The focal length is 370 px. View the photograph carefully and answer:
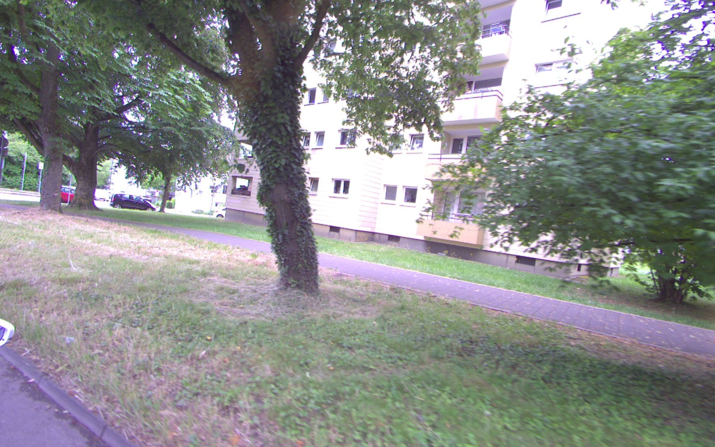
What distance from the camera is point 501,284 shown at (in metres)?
9.53

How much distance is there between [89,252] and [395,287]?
591 centimetres

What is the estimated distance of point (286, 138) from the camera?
4981mm

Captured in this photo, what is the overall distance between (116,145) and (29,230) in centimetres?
1862

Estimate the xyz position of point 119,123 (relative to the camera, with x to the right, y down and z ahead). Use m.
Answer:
(-15.08, -6.68, 23.09)

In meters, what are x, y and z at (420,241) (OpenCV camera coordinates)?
(3.08, 0.42, 18.51)

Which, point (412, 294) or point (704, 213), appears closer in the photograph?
point (704, 213)

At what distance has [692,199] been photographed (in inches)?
88.1

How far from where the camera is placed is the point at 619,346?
518 centimetres

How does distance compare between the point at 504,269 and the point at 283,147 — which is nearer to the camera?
the point at 283,147

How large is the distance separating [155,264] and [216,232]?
962 centimetres

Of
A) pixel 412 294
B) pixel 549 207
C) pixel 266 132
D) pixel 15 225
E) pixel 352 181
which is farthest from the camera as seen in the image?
pixel 352 181

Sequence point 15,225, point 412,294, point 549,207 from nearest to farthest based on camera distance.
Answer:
point 549,207 < point 412,294 < point 15,225

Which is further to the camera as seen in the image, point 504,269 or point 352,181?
point 352,181

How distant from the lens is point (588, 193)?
272 centimetres

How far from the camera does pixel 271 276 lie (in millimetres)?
7044

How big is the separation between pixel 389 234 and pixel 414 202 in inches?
92.2

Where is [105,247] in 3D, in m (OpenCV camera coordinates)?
(-5.54, 0.29, 8.02)

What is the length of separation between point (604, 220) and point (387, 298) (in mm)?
4219

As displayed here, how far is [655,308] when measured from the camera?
9441 mm

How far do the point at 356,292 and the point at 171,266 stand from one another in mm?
3375

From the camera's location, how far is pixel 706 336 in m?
6.40

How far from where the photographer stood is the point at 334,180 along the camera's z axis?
68.3 ft
